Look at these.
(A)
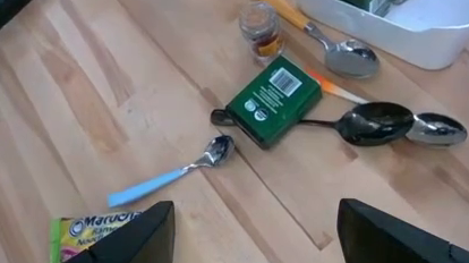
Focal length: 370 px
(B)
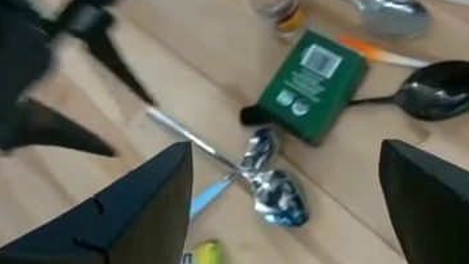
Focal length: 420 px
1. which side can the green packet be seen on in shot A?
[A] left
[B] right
A
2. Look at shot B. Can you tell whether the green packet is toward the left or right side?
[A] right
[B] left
A
